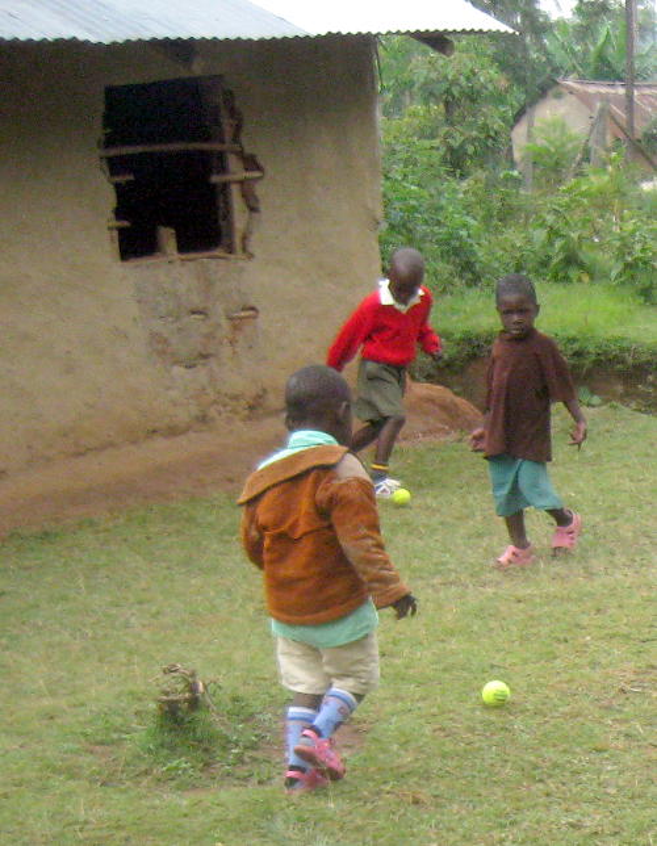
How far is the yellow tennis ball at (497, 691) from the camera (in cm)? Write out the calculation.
Endpoints: (480, 693), (511, 693)
True span ~ 10.0 cm
Span in the image = 511 - 480 = 31 px
Focal length ~ 1340 px
Distance from the camera = focal length * true span / span in the image = 1340 * 10.0 / 31 = 432.3 cm
